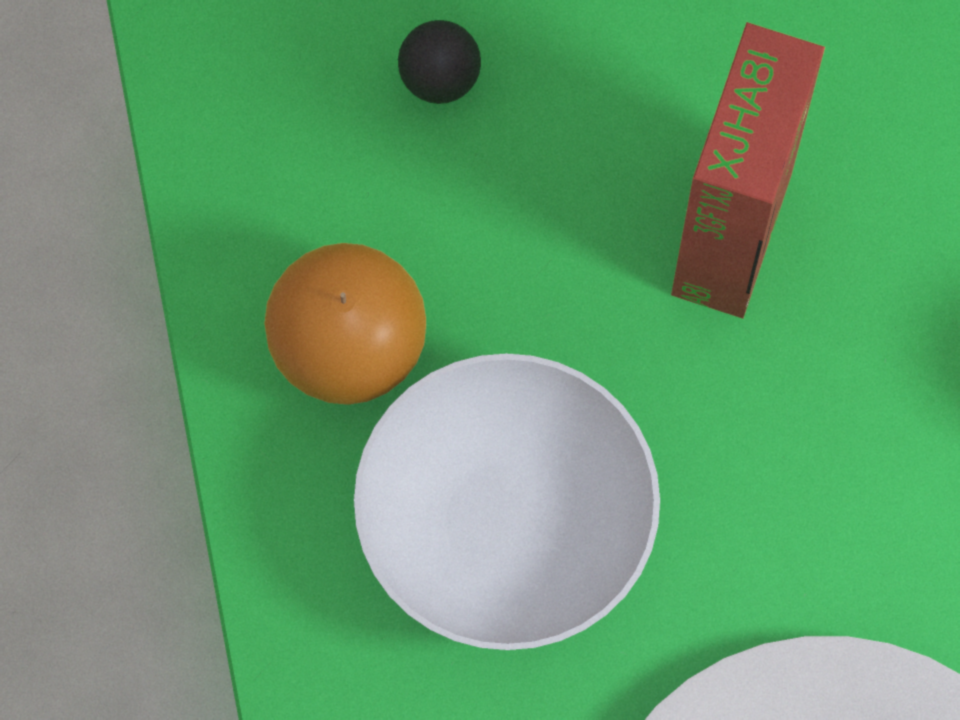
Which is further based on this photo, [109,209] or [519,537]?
[109,209]

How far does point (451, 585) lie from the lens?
72.31 inches

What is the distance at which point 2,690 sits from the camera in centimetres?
257.6

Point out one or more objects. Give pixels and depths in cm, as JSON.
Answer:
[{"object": "bowl", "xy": [507, 501], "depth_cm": 185.2}]

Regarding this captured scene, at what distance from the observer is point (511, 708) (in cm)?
182.6

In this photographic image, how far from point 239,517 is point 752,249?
0.292m

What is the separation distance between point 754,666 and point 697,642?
0.037 meters

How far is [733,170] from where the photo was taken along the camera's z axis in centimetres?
171.8

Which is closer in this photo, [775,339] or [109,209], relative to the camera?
[775,339]

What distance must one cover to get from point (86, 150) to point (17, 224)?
0.074 meters

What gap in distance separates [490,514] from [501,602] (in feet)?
0.150

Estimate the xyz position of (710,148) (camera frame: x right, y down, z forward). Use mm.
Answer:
(107, -98, 1721)

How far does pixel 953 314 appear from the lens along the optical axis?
1.886 m

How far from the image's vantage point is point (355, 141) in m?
1.911

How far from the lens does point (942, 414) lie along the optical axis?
6.138 ft

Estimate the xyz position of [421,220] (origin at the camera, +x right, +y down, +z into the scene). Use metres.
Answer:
(-0.030, -0.071, 1.899)

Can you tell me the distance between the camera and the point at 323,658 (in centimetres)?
183.2
